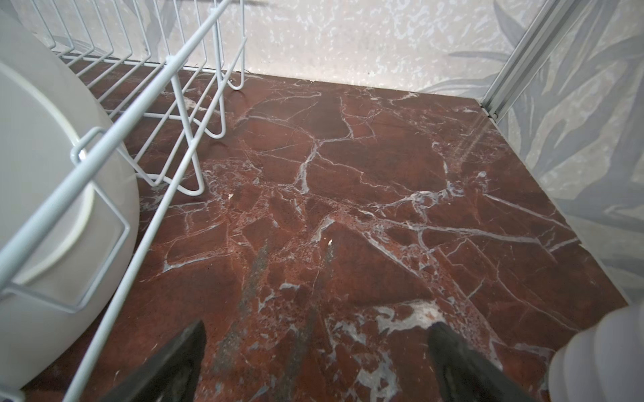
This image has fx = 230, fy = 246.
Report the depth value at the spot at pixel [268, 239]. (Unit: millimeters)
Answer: Approx. 191mm
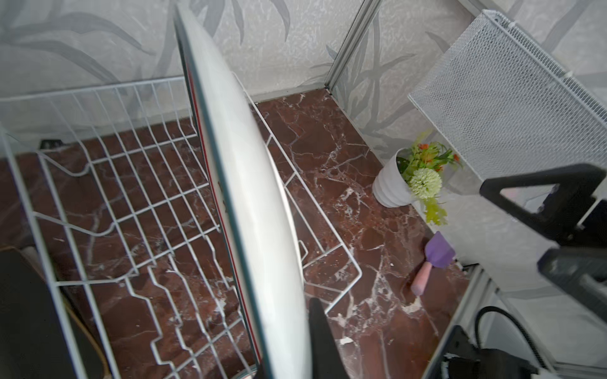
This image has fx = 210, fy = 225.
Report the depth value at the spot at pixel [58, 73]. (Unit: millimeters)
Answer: Approx. 333mm
